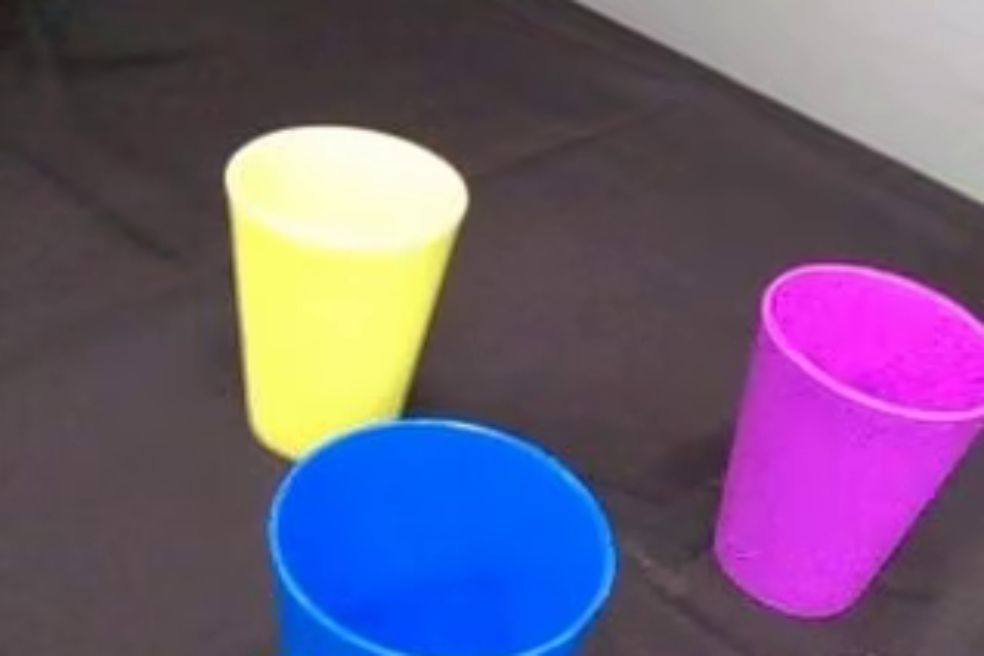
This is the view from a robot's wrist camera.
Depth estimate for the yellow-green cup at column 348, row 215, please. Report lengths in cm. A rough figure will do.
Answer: 36 cm from the camera.
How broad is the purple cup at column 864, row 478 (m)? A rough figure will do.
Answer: I'd put it at 0.05 m.
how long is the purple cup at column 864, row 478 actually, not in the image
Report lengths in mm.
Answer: Somewhere around 94 mm.
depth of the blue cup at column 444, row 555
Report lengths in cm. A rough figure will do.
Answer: Somewhere near 27 cm.
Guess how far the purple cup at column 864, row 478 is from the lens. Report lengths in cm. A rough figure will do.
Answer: I'd say 30 cm.
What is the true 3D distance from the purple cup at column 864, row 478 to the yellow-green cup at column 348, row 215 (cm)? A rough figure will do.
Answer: Around 16 cm.
